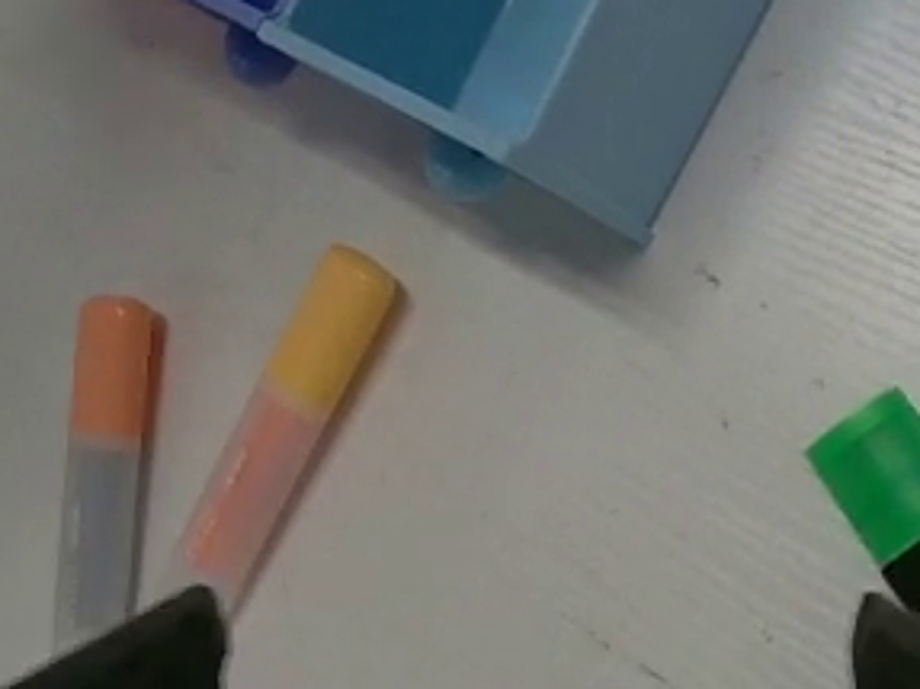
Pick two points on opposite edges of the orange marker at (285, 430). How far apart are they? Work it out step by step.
True span ~ 2.1 cm
Edge pixels: (246, 410), (314, 446)
Apparent span = sqrt((314 - 246)**2 + (446 - 410)**2) = 77 px
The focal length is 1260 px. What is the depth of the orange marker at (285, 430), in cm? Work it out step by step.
Depth = focal length * true span / apparent span = 1260 * 2.1 / 77 = 34.4 cm
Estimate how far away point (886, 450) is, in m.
0.274
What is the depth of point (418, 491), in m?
0.341
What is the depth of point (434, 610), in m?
0.336
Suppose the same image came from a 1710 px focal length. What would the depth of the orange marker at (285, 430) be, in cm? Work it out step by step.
Depth = focal length * true span / apparent span = 1710 * 2.1 / 77 = 46.6 cm
